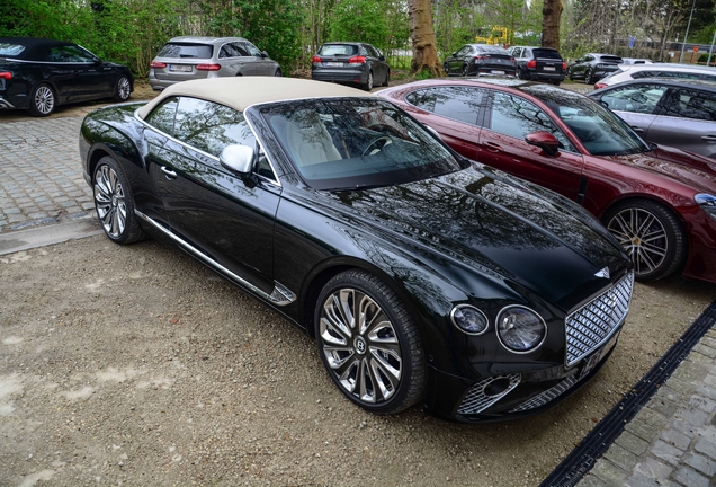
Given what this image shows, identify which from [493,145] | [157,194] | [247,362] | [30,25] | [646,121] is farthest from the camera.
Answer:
[30,25]

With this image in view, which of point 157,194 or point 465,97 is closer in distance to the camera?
point 157,194

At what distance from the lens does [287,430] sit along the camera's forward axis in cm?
300

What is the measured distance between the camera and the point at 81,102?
12.5m

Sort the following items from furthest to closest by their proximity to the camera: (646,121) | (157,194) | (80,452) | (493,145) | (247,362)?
(646,121)
(493,145)
(157,194)
(247,362)
(80,452)

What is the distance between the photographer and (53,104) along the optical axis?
1135 centimetres

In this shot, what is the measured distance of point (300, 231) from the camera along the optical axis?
3.27 metres

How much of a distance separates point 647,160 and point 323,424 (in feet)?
13.1

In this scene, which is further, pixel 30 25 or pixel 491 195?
pixel 30 25

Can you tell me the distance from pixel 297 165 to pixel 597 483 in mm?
2362

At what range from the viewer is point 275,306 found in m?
3.53

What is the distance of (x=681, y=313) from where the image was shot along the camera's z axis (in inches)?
177

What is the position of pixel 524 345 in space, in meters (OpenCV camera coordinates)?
(0.78, 0.48, 2.68)

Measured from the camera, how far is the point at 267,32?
1805 centimetres

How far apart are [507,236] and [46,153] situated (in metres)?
7.39

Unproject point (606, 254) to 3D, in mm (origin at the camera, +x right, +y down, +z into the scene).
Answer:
(1426, 61, 3301)

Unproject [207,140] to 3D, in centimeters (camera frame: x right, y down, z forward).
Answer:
(-106, -73, 407)

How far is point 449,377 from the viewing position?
2688 millimetres

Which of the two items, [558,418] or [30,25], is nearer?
[558,418]

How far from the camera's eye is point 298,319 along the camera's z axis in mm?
3414

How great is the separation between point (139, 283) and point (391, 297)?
2509mm

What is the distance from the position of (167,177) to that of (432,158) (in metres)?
1.96

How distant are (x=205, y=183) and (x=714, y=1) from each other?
4826 cm
